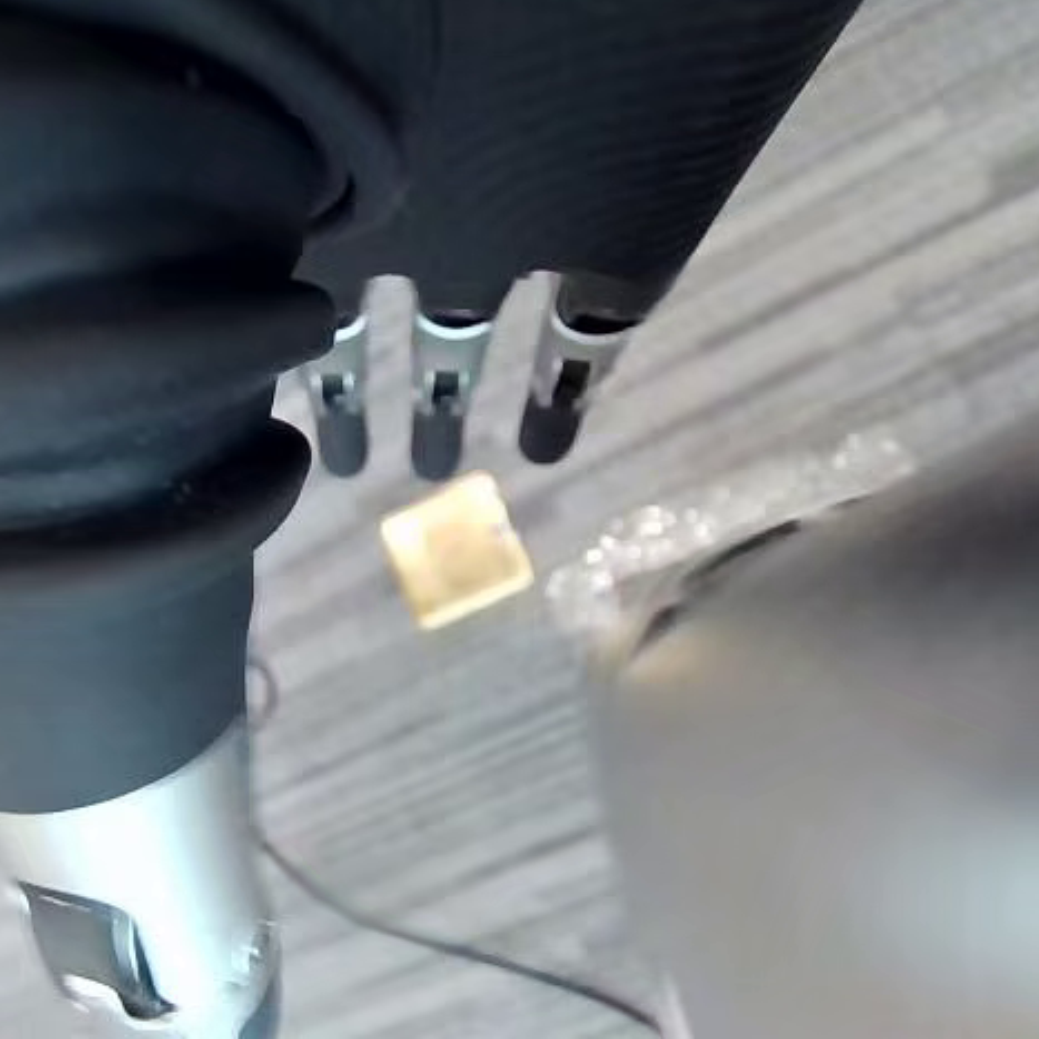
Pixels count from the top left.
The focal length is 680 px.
**Could a parallel gripper set to 30 centimeters close around the yellow square?**
yes

**Tell me how far into the scene the yellow square sits, measured from the camera. [cm]**
61.1 centimeters

